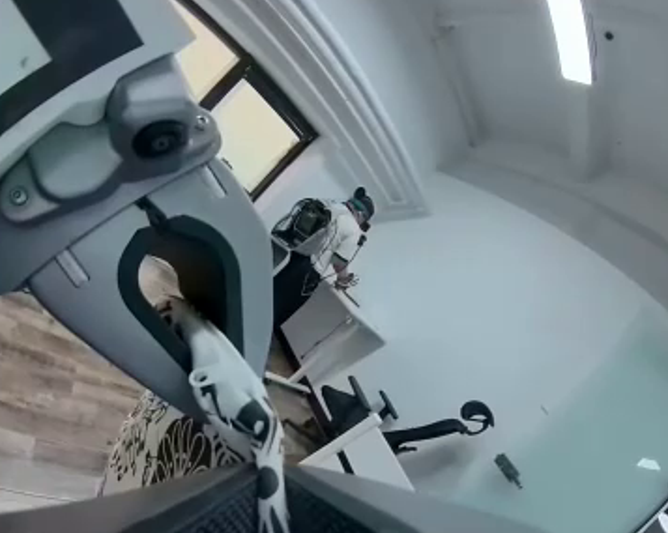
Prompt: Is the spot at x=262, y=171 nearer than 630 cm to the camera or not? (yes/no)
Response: Yes

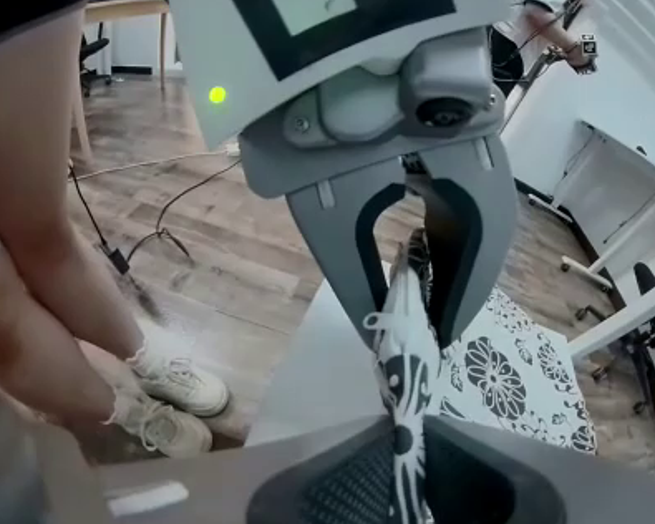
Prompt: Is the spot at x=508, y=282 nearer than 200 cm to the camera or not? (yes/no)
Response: Yes

